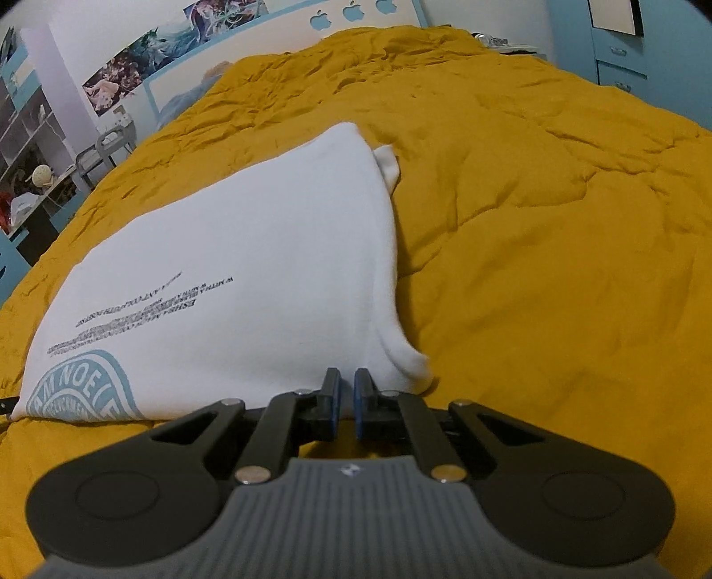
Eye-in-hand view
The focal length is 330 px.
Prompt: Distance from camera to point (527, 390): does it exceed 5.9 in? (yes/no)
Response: no

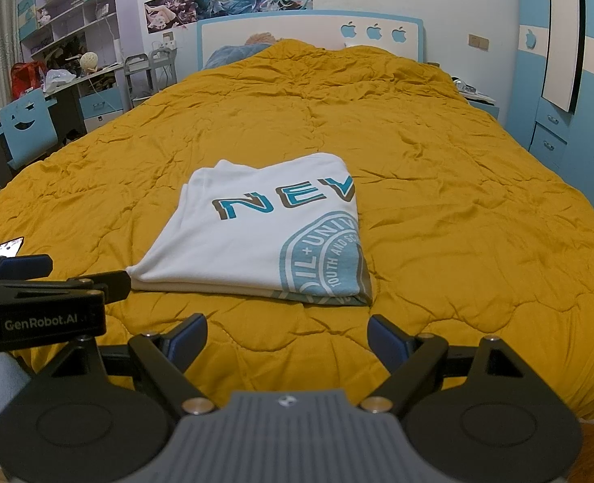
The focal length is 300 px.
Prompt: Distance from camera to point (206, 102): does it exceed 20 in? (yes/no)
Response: yes

